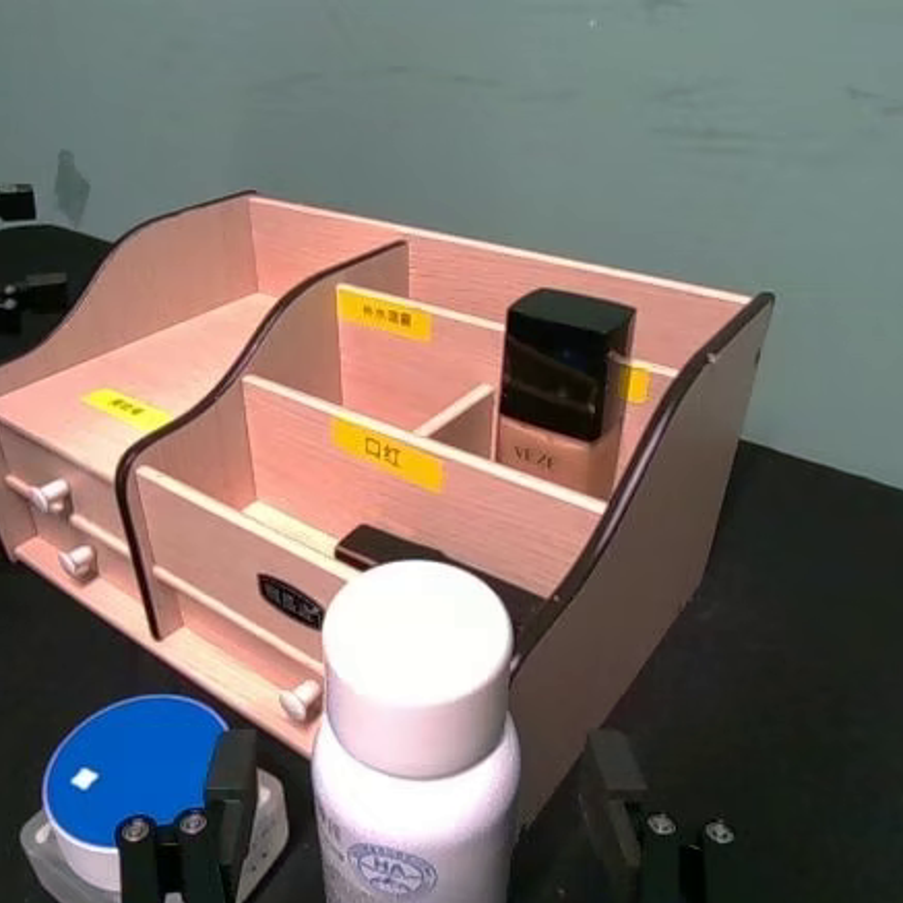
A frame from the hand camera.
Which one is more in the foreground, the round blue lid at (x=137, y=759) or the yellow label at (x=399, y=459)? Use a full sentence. Looking at the round blue lid at (x=137, y=759) and the yellow label at (x=399, y=459), the camera sits closer to the round blue lid.
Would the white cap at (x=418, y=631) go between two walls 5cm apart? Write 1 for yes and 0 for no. 1
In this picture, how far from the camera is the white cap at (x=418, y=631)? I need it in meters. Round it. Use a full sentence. The white cap at (x=418, y=631) appears at a camera distance of 0.15m.
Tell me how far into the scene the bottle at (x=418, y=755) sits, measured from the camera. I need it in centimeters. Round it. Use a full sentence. The distance from the camera to the bottle at (x=418, y=755) is 14cm.
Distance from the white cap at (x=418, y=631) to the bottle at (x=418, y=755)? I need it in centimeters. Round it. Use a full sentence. The vector from the bottle at (x=418, y=755) to the white cap at (x=418, y=631) has a length of 2cm.
